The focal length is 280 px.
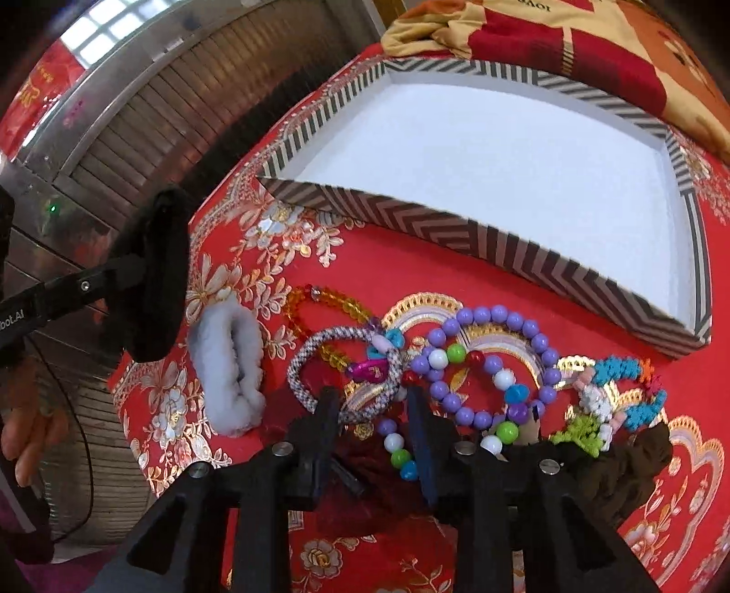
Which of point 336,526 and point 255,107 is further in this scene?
point 255,107

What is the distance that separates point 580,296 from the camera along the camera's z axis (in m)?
0.112

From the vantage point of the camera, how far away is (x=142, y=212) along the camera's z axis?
0.097 metres

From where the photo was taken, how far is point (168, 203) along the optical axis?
9.9 centimetres

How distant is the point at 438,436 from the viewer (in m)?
0.086

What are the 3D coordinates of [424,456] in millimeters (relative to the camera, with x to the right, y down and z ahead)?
(18, 43, 82)

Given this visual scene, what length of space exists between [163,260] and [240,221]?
14.9 cm

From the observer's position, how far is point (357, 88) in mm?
226

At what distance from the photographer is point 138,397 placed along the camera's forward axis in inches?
9.07

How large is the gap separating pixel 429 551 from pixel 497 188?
22.2cm

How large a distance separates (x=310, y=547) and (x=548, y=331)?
182 mm

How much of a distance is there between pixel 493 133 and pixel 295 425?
0.811 feet

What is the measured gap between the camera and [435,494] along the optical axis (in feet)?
0.212

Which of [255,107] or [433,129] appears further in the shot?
[255,107]

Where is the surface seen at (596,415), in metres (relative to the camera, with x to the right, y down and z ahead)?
(0.107, 0.043, 0.094)

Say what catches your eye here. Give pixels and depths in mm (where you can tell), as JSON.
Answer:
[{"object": "dark brown scrunchie", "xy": [629, 461]}, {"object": "striped box", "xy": [456, 227], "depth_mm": 129}, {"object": "white fluffy scrunchie", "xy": [227, 370], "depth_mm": 144}, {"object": "blue-green bracelet", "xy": [625, 397]}, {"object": "purple bead bracelet", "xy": [497, 360]}, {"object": "amber bead bracelet", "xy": [329, 300]}]

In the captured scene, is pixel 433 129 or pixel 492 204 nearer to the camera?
pixel 492 204

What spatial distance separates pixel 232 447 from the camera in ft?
0.547
